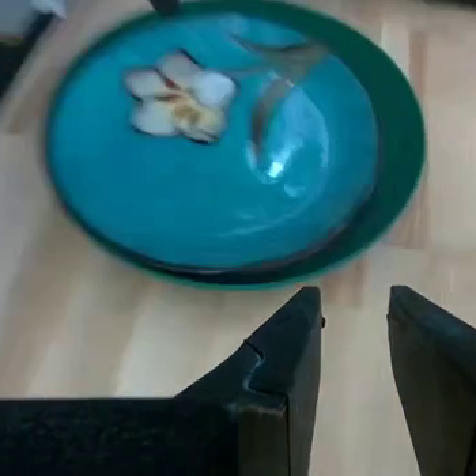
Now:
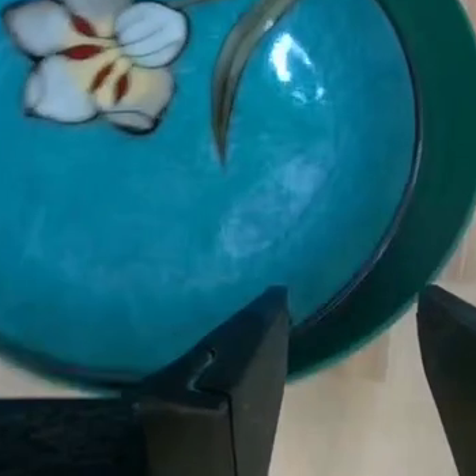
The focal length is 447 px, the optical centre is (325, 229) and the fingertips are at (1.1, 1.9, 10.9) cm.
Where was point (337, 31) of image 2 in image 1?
[332, 93]
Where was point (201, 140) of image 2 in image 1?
[244, 151]
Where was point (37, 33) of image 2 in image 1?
[141, 86]
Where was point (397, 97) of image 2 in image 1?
[369, 129]
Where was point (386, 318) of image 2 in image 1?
[360, 248]
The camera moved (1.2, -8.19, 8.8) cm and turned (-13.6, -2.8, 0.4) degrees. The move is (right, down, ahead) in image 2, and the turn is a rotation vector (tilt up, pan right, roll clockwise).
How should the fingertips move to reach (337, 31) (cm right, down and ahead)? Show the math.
Match in image 1: (332, 93)
Lens distortion: small
With the camera's turn undone = (332, 93) rotated by (13.6, 2.8, -0.4) degrees = (355, -35)
Disparity in y = -35 - 31 = -66 px
Pixels from centre = -35 - 229 = -264 px
Depth = (focal length · move down - pixels from centre · move ahead) / disparity = (447 · (-8.19) - (-264) · 8.8) / (-66) = (-3660.93 - (-2323.2)) / (-66) = -1337.73 / (-66) = 20.3 cm
Right of the camera = (x - centre x) · depth / focal length = (337 - 325) · 20.3 / 447 = 0.5 cm
Down from the camera = (y - centre y) · depth / focal length = (31 - 229) · 20.3 / 447 = -9.0 cm
Offset = (right, down, depth) - fingertips = (0.5, -9.0, 20.3) - (1.1, 1.9, 10.9) = (-0.6, -10.9, 9.4) cm
Would closing now pinch that exact spot? no
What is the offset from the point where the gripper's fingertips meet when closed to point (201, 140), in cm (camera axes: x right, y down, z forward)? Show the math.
Match in image 1: (244, 151)
Lens distortion: small
With the camera's turn undone = (244, 151) rotated by (13.6, 2.8, -0.4) degrees = (260, 36)
Disparity in y = 36 - 140 = -104 px
Pixels from centre = 36 - 229 = -193 px
Depth = (focal length · move down - pixels from centre · move ahead) / disparity = (447 · (-8.19) - (-193) · 8.8) / (-104) = (-3660.93 - (-1698.4)) / (-104) = -1962.53 / (-104) = 18.9 cm
Right of the camera = (x - centre x) · depth / focal length = (201 - 325) · 18.9 / 447 = -5.2 cm
Down from the camera = (y - centre y) · depth / focal length = (140 - 229) · 18.9 / 447 = -3.8 cm
Offset = (right, down, depth) - fingertips = (-5.2, -3.8, 18.9) - (1.1, 1.9, 10.9) = (-6.3, -5.7, 8.0) cm
Would closing now pinch that exact spot? no
